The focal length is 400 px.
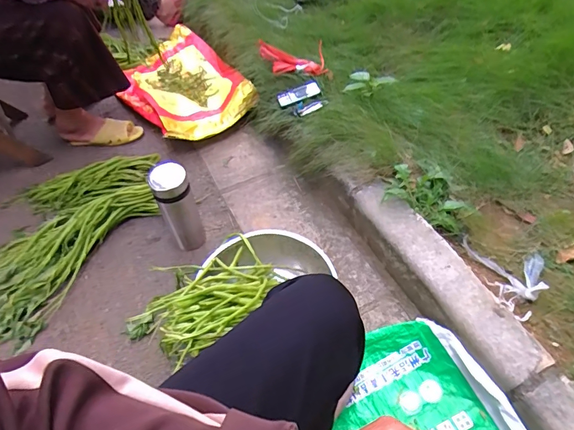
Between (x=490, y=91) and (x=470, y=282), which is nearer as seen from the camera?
(x=470, y=282)

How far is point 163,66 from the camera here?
1.524 metres

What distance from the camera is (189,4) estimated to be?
1628 mm

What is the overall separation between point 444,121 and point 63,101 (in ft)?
3.653

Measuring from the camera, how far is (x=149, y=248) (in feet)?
3.427

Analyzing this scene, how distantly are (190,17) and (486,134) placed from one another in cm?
117.6

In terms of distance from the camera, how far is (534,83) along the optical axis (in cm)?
117.9

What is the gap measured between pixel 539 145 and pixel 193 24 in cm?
125.9

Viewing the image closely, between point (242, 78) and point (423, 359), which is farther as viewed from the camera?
point (242, 78)

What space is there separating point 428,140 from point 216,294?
2.301 feet

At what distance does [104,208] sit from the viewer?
3.462ft

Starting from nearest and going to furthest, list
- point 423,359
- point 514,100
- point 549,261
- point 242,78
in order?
1. point 423,359
2. point 549,261
3. point 514,100
4. point 242,78

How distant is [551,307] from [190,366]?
2.431 ft

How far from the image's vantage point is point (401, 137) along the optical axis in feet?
3.618

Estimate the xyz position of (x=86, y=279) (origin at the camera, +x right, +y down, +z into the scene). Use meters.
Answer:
(-0.495, 0.160, 0.997)

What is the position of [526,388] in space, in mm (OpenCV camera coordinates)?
(400, 291, 676)

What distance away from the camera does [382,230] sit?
90.9 centimetres

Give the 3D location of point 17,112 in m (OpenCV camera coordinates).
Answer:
(-0.920, -0.350, 1.382)

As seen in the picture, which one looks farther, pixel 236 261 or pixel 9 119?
pixel 9 119

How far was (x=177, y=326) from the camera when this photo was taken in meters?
0.766

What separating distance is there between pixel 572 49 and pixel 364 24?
0.683 m

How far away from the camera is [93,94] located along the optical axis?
4.057 ft

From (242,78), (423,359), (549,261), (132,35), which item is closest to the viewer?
(423,359)
